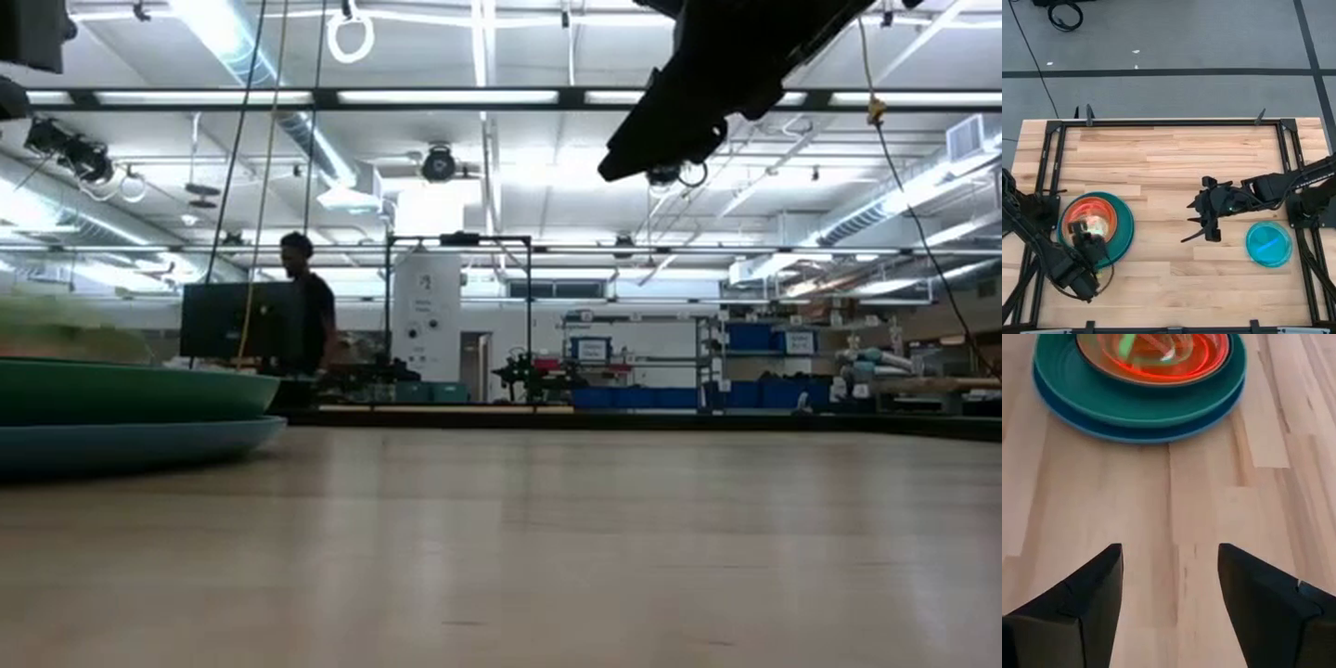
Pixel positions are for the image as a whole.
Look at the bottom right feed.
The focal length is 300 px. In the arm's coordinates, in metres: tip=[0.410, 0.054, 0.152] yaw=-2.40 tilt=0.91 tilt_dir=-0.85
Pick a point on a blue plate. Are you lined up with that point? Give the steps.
Blue plate: at (1129, 433)
Spot straight below the gripper: (1153, 626)
Error right in the picture ≈ -0.027 m
Error up in the picture ≈ 0.189 m
Picture right, in the arm's axes = (cos(yaw), sin(yaw)) = (cos(-2.40), sin(-2.40)) = (-0.737, -0.675)
Picture up, in the arm's axes = (-sin(yaw), cos(yaw)) = (0.675, -0.737)
Move = error right · picture right + error up · picture up = -0.027 · (-0.737, -0.675) + 0.189 · (0.675, -0.737) = (0.147, -0.121) m
Goal = tip + move = (0.410, 0.054) + (0.147, -0.121) = (0.557, -0.067) m
Distance to move = √(0.147² + (-0.121)²) = 0.190 m
Lined up (within 0.02 m)? 0.190 ≥ 0.02, so no
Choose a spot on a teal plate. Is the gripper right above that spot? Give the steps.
Teal plate: at (1140, 405)
Spot straight below the gripper: (1153, 626)
Error right in the picture ≈ -0.016 m
Error up in the picture ≈ 0.227 m
Picture right, in the arm's axes = (cos(yaw), sin(yaw)) = (cos(-2.40), sin(-2.40)) = (-0.737, -0.675)
Picture up, in the arm's axes = (-sin(yaw), cos(yaw)) = (0.675, -0.737)
Move = error right · picture right + error up · picture up = -0.016 · (-0.737, -0.675) + 0.227 · (0.675, -0.737) = (0.165, -0.156) m
Goal = tip + move = (0.410, 0.054) + (0.165, -0.156) = (0.575, -0.102) m
Distance to move = √(0.165² + (-0.156)²) = 0.227 m
Lined up (within 0.02 m)? 0.227 ≥ 0.02, so no
